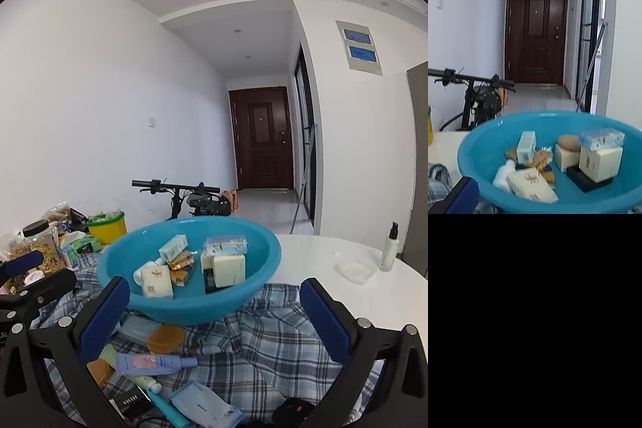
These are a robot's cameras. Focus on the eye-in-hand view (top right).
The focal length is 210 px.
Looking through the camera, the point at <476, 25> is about 2.17 m away.
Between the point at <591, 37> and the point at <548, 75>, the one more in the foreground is the point at <591, 37>.
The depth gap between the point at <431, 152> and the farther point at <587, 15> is 2.21 m.
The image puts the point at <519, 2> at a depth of 3.88 m.
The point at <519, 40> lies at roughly 4.15 m from the camera.
